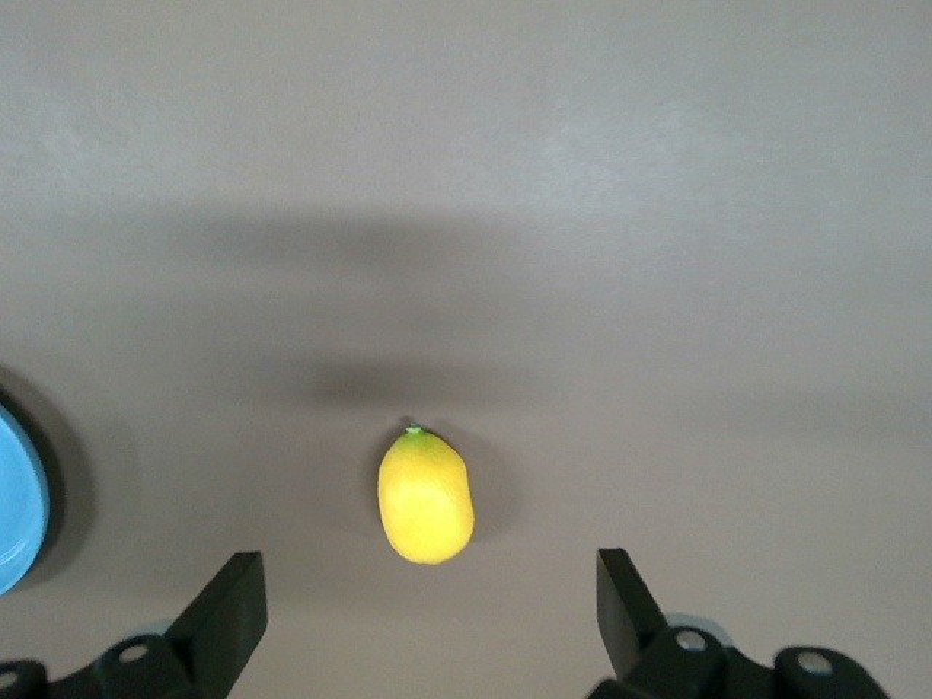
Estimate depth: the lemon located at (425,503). 33.7 cm
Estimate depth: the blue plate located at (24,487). 39.2 cm
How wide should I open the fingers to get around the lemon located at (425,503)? 5.5 cm
